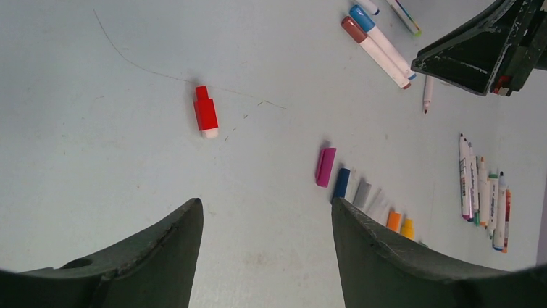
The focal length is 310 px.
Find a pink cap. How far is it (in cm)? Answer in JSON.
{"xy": [328, 152], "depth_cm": 31.7}
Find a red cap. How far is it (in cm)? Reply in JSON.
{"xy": [203, 105], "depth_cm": 24.1}
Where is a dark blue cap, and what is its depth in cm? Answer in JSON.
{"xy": [358, 14], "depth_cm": 33.4}
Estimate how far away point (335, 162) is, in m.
0.334
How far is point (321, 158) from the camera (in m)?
0.318
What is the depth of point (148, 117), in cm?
23.0
